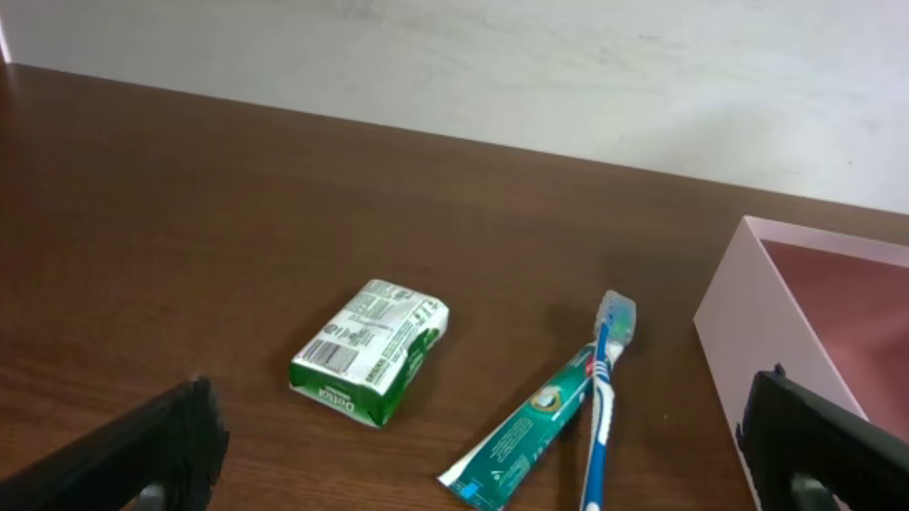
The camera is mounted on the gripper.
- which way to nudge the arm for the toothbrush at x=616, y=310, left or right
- right
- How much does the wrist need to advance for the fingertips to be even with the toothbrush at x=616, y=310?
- 21.3 centimetres
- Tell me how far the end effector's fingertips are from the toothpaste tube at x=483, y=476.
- 18.6 centimetres
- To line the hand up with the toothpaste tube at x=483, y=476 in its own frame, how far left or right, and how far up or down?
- 0.1 centimetres to the left; 15.4 centimetres down
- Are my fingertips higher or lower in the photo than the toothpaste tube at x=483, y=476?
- higher
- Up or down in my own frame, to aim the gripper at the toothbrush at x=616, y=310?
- down
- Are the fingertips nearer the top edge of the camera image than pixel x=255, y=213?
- no
